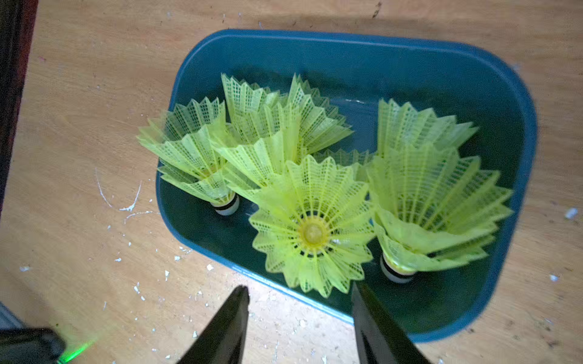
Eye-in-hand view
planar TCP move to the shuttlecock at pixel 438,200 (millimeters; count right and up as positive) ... (86, 24)
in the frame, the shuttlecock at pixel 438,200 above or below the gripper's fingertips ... above
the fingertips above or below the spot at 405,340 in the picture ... above
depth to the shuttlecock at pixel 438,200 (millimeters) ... 122
